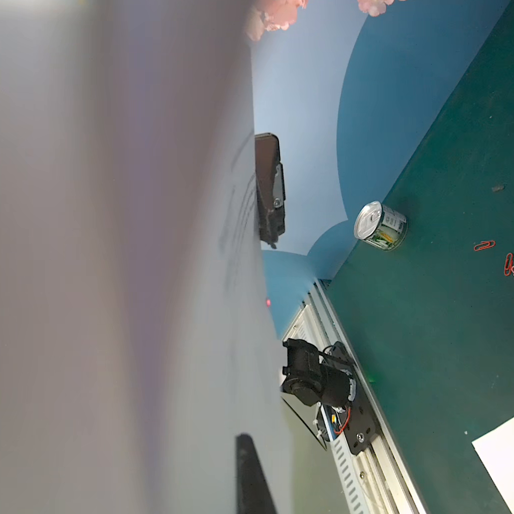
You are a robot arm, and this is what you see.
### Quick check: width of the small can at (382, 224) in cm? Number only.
9.3

